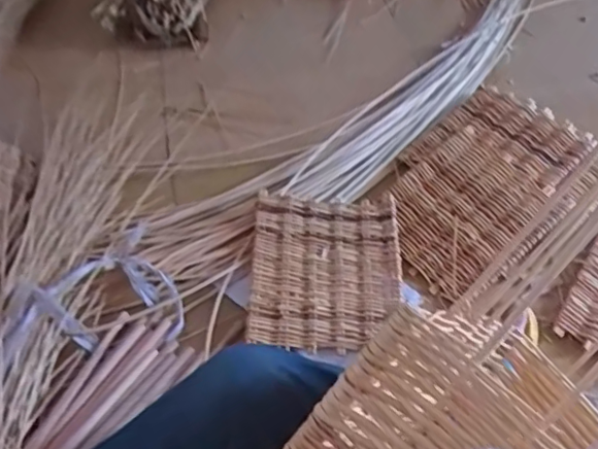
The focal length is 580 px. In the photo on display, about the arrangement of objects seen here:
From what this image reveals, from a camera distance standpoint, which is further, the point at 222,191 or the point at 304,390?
the point at 222,191

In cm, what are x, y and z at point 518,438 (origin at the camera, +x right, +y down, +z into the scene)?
(13.4, 13.0, 35.6)

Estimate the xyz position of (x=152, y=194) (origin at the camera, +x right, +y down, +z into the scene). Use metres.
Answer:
(-0.271, -0.056, 1.076)

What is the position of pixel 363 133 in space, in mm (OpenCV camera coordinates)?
(129, -183, 1173)

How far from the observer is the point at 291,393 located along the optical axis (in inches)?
20.54

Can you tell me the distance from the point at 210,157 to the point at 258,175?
0.102 meters

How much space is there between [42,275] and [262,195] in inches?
15.33

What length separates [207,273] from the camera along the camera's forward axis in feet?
3.315

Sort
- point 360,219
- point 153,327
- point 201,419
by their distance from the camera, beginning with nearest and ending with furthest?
point 201,419 → point 153,327 → point 360,219

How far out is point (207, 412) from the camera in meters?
0.493

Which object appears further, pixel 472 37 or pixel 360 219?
pixel 472 37

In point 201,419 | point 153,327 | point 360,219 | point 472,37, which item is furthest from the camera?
point 472,37

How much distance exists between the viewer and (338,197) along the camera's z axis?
108.8 centimetres

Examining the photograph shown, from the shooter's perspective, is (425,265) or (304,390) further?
(425,265)

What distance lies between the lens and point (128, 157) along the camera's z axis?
3.766ft

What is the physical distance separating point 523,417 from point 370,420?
10.2 cm

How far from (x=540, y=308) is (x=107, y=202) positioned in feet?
2.514

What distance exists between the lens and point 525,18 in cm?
139.7

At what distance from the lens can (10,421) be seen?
2.680ft

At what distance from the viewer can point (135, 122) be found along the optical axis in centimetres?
114.7

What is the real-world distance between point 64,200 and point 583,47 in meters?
1.138

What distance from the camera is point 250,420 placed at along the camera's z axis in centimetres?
50.3

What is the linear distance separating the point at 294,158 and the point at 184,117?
0.248 m
